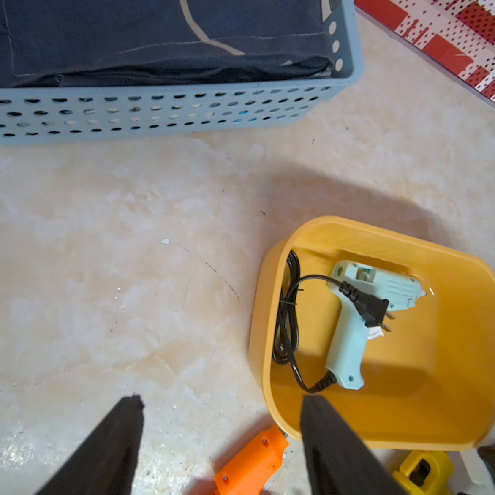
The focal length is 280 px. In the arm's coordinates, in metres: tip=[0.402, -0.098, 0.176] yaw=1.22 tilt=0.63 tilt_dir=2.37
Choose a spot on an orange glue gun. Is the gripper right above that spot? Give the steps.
Orange glue gun: pixel (246, 474)
Spot straight below the gripper: (167, 331)
Gap right in the picture ≈ 0.066 m
Gap up in the picture ≈ -0.110 m
Picture right, in the arm's axes = (cos(yaw), sin(yaw)) = (cos(1.22), sin(1.22)) = (0.344, 0.939)
Picture up, in the arm's axes = (-sin(yaw), cos(yaw)) = (-0.939, 0.344)
Move = gap right × picture right + gap up × picture up = 0.066 × (0.344, 0.939) + (-0.110) × (-0.939, 0.344) = (0.126, 0.024) m
New position = tip + move = (0.402, -0.098) + (0.126, 0.024) = (0.528, -0.074) m
Distance to move = √(0.126² + 0.024²) = 0.128 m
Lined up (within 0.02 m)? 0.128 ≥ 0.02, so no
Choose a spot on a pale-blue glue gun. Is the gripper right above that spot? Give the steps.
Pale-blue glue gun: pixel (389, 286)
Spot straight below the gripper: (167, 331)
Gap right in the picture ≈ 0.213 m
Gap up in the picture ≈ 0.037 m
Picture right, in the arm's axes = (cos(yaw), sin(yaw)) = (cos(1.22), sin(1.22)) = (0.344, 0.939)
Picture up, in the arm's axes = (-sin(yaw), cos(yaw)) = (-0.939, 0.344)
Move = gap right × picture right + gap up × picture up = 0.213 × (0.344, 0.939) + 0.037 × (-0.939, 0.344) = (0.039, 0.213) m
New position = tip + move = (0.402, -0.098) + (0.039, 0.213) = (0.441, 0.115) m
Distance to move = √(0.039² + 0.213²) = 0.217 m
Lined up (within 0.02 m)? 0.217 ≥ 0.02, so no
